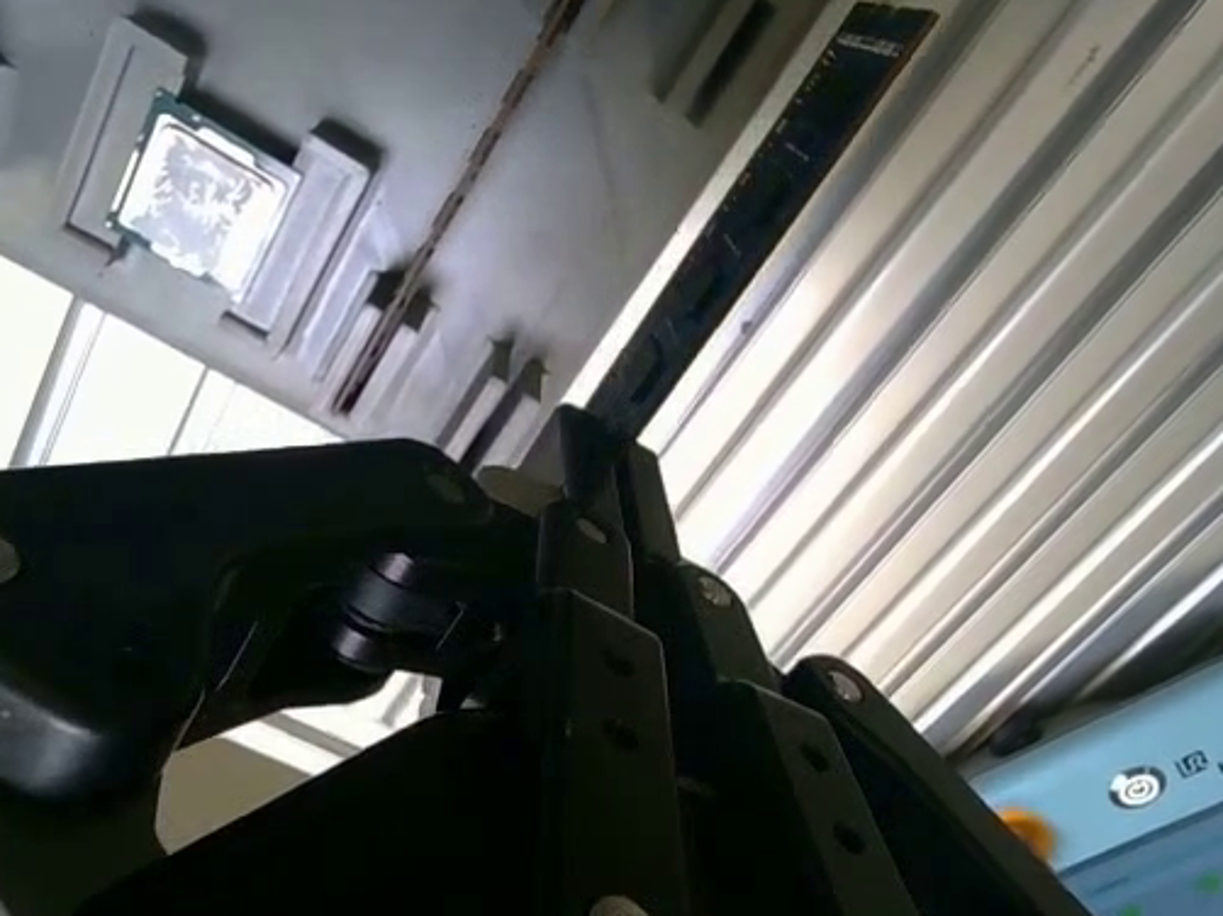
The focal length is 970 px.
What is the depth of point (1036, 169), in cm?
24.7
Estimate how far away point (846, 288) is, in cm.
26.2
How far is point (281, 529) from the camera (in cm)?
8.9
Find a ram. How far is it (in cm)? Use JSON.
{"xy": [756, 210], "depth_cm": 14.5}
